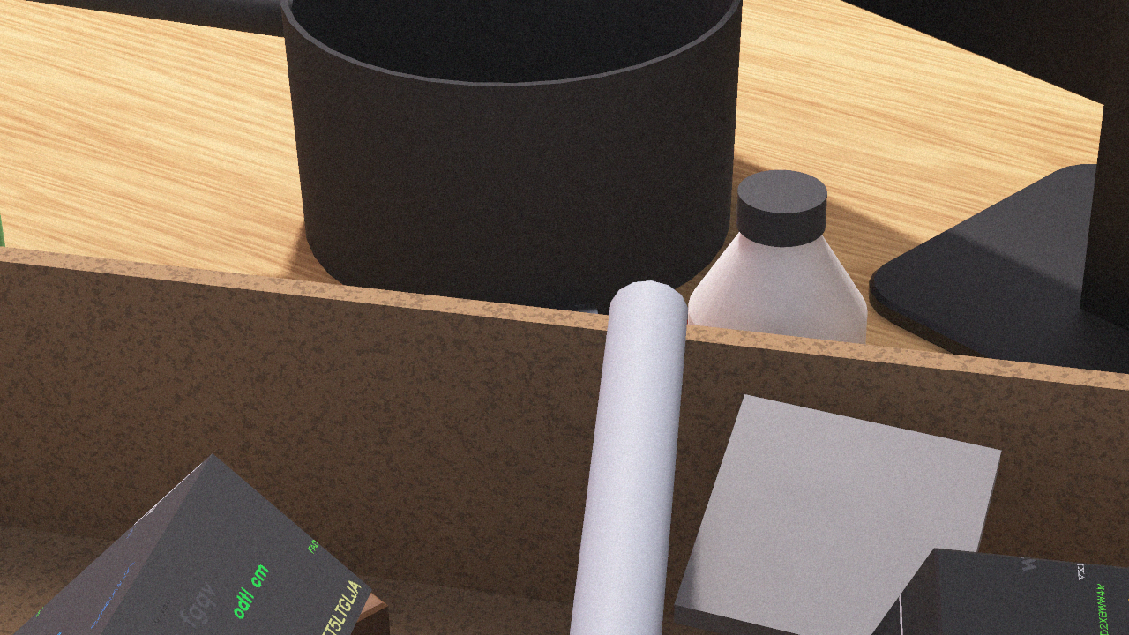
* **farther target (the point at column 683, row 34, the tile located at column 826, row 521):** the point at column 683, row 34
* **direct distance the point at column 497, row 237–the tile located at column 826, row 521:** 30 centimeters
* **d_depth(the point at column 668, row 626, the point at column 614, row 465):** 16 centimeters
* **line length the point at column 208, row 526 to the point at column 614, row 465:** 12 centimeters
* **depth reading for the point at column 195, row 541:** 65 centimeters
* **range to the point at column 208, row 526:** 65 centimeters
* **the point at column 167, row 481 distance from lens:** 87 centimeters
